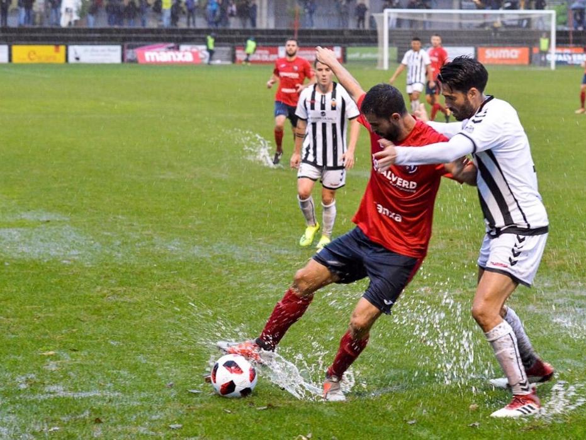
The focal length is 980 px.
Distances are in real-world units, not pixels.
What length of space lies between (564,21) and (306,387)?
165 ft

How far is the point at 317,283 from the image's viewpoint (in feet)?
21.4

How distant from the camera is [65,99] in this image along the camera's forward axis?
29327 millimetres

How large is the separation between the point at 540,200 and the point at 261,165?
12122mm

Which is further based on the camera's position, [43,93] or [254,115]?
[43,93]

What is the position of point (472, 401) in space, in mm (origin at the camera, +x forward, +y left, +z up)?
(6384, -1171, -1181)

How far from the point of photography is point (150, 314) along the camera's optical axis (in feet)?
27.5

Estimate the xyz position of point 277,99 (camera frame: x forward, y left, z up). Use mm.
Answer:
(18766, 300, 2301)

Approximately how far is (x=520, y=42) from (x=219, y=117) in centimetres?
2601

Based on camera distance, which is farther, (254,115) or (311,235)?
(254,115)

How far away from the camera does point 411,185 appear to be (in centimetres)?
615

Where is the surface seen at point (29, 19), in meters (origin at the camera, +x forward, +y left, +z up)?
(50.46, 13.40, 10.18)

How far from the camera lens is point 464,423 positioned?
19.6ft

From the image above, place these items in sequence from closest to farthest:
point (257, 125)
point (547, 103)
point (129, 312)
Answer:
point (129, 312) < point (257, 125) < point (547, 103)

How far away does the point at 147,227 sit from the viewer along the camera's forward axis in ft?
40.1

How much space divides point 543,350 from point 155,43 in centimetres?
4507

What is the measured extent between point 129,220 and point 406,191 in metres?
7.01

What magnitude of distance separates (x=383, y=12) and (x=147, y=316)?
4358cm

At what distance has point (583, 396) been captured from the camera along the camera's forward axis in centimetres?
641

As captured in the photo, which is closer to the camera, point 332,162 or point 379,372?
point 379,372

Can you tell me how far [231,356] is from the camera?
6.50m

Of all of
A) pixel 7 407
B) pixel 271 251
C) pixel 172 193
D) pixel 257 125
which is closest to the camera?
pixel 7 407

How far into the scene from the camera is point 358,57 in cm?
5018
